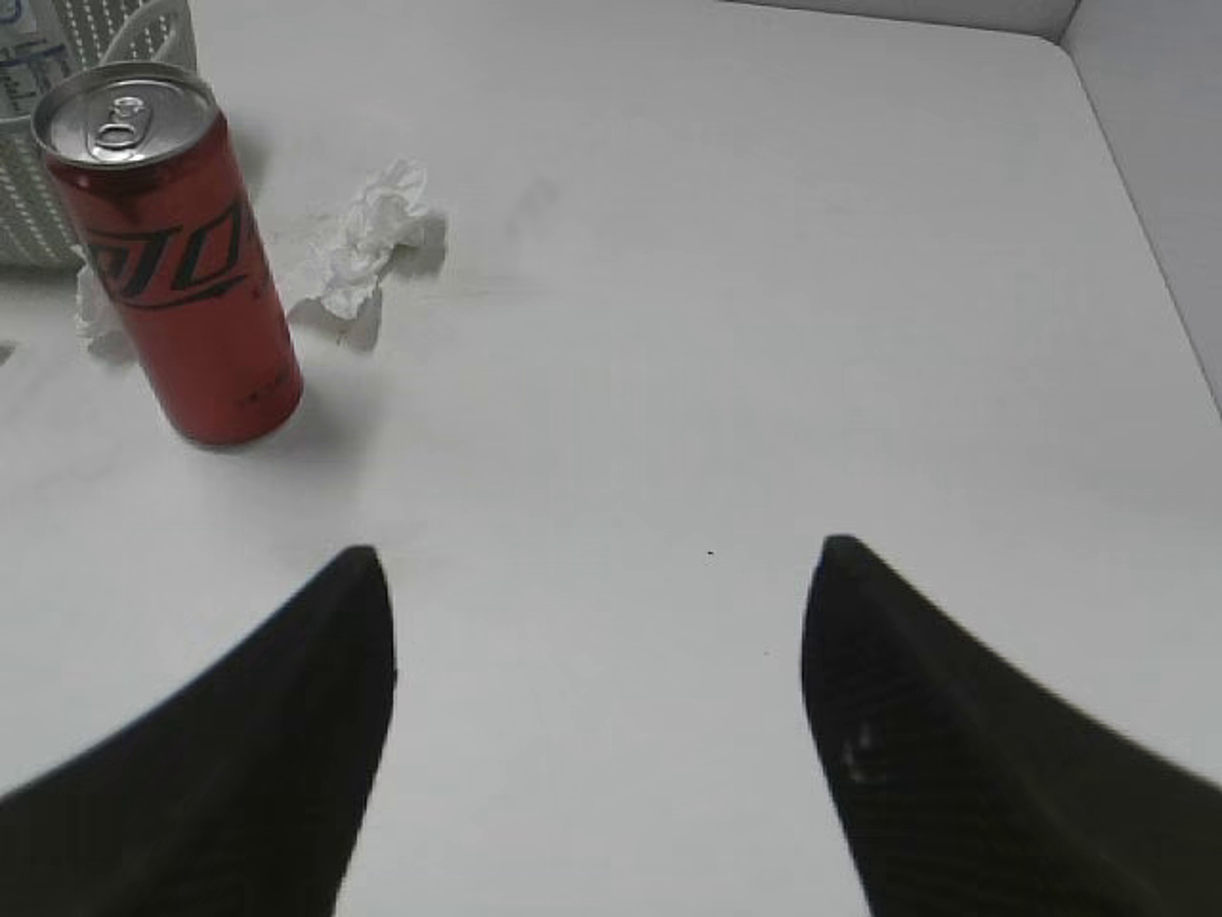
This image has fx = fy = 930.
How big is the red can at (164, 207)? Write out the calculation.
Actual size ~ 14.2 cm
Endpoints: (101, 68), (267, 431)
Apparent size = sqrt((267 - 101)**2 + (431 - 68)**2) = 399 px
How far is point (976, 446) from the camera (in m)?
0.408
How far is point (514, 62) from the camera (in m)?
0.568
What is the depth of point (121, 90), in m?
0.289
